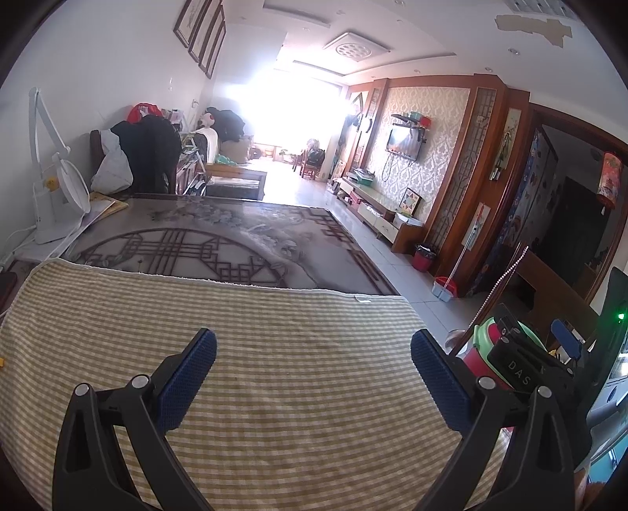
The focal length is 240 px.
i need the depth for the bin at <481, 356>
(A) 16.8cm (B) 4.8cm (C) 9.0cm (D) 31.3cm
(D)
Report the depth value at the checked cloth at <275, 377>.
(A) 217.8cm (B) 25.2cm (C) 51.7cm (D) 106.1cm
(B)
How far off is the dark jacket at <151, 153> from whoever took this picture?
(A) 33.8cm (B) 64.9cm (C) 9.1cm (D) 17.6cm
(B)
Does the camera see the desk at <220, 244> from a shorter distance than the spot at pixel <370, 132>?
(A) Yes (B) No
(A)
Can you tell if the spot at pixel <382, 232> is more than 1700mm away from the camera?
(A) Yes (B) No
(A)
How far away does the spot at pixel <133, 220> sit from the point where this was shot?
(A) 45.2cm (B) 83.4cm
(A)
